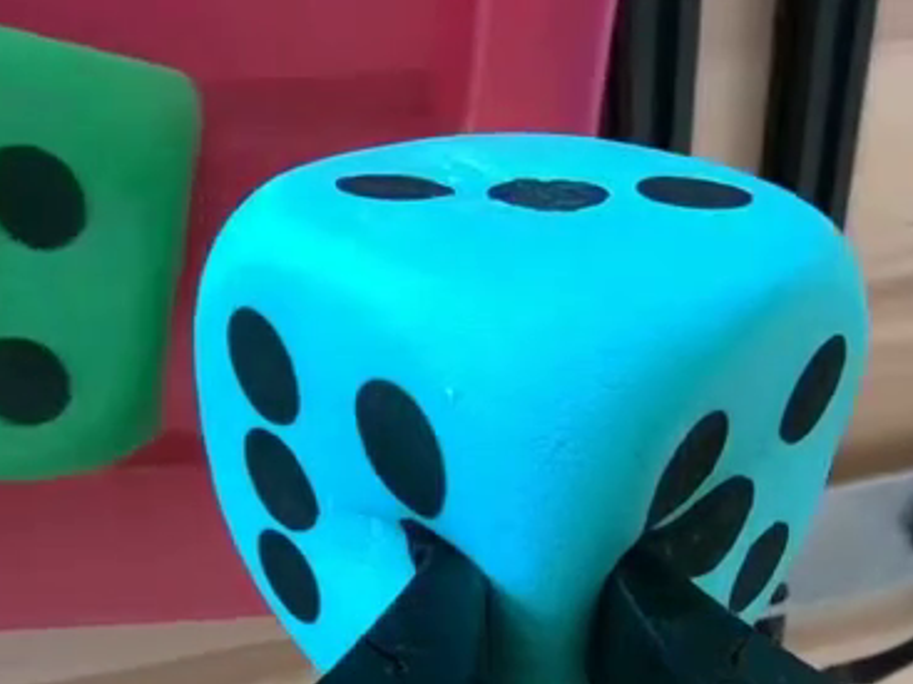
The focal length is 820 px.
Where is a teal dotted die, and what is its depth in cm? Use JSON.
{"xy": [533, 322], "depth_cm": 8.6}
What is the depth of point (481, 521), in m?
0.091
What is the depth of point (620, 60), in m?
0.219
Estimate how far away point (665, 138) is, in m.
0.229
